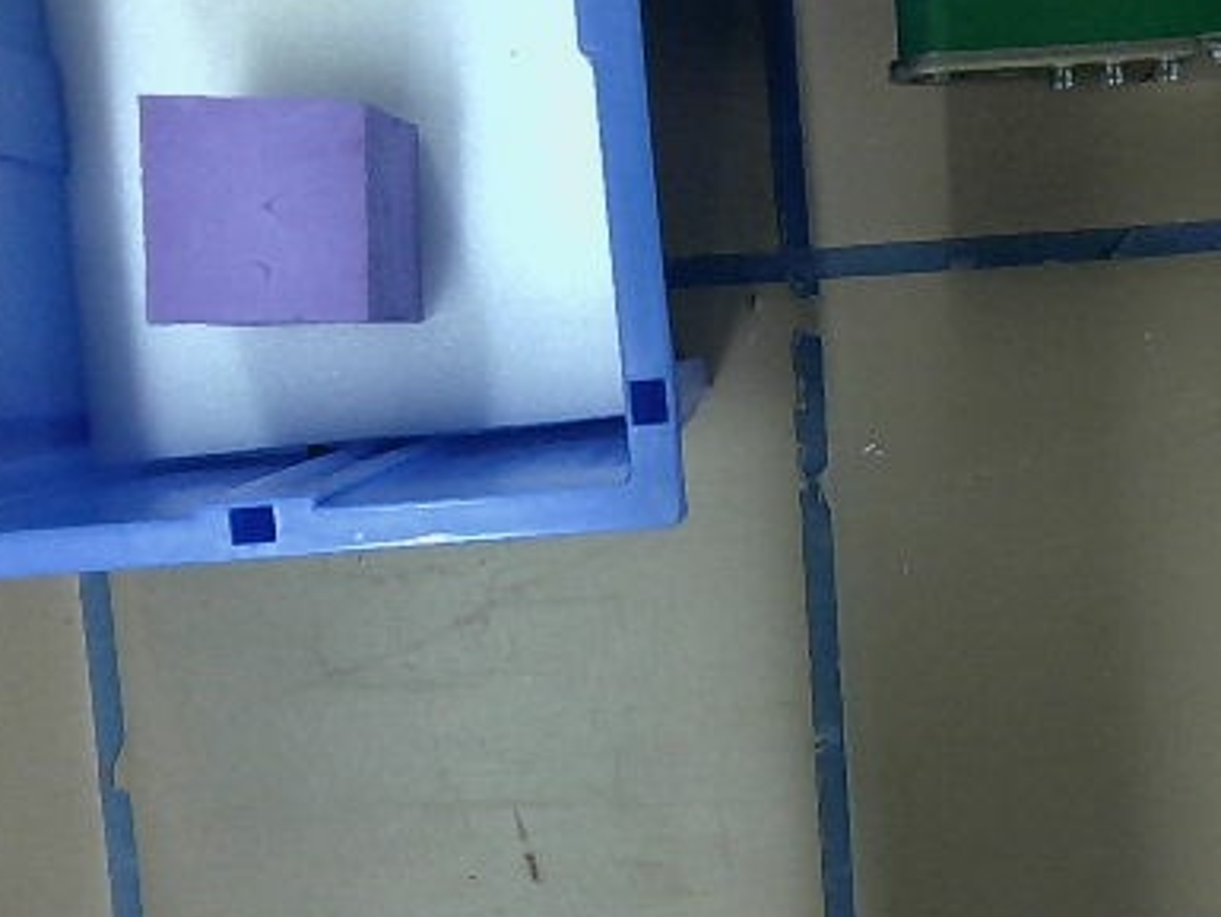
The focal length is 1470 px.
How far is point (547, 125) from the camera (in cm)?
43.6
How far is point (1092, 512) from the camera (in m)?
0.474
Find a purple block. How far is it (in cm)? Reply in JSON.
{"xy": [283, 211], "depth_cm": 38.0}
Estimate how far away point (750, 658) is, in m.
0.482
